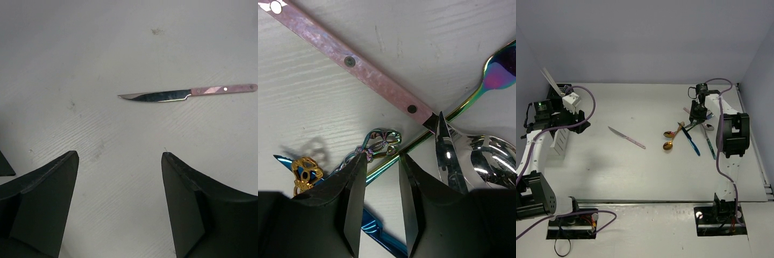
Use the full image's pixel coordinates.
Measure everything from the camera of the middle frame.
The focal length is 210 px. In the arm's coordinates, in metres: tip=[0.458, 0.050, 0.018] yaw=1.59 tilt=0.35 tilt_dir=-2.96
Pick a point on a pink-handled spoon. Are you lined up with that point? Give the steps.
Pink-handled spoon: pixel (351, 65)
Going straight down, the gripper lands at: (383, 149)
Error right in the image: about -0.018 m
Error up in the image: about 0.061 m
Image right, in the arm's axes = (cos(yaw), sin(yaw)) = (cos(1.59), sin(1.59)) = (-0.019, 1.000)
Image up, in the arm's axes = (-sin(yaw), cos(yaw)) = (-1.000, -0.019)
Move = error right * image right + error up * image up = -0.018 * (-0.019, 1.000) + 0.061 * (-1.000, -0.019) = (-0.061, -0.019) m
Goal = tip + move = (0.458, 0.050) + (-0.061, -0.019) = (0.397, 0.031) m
Length of the move = sqrt((-0.061)^2 + (-0.019)^2) = 0.064 m
Lined up (within 0.02 m)? 0.064 >= 0.02, so no
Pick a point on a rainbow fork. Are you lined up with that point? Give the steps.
Rainbow fork: pixel (512, 59)
Going straight down, the gripper lands at: (383, 149)
Error right in the image: about 0.074 m
Error up in the image: about 0.066 m
Image right, in the arm's axes = (cos(yaw), sin(yaw)) = (cos(1.59), sin(1.59)) = (-0.019, 1.000)
Image up, in the arm's axes = (-sin(yaw), cos(yaw)) = (-1.000, -0.019)
Move = error right * image right + error up * image up = 0.074 * (-0.019, 1.000) + 0.066 * (-1.000, -0.019) = (-0.067, 0.073) m
Goal = tip + move = (0.458, 0.050) + (-0.067, 0.073) = (0.391, 0.123) m
Length of the move = sqrt((-0.067)^2 + 0.073^2) = 0.099 m
Lined up (within 0.02 m)? 0.099 >= 0.02, so no
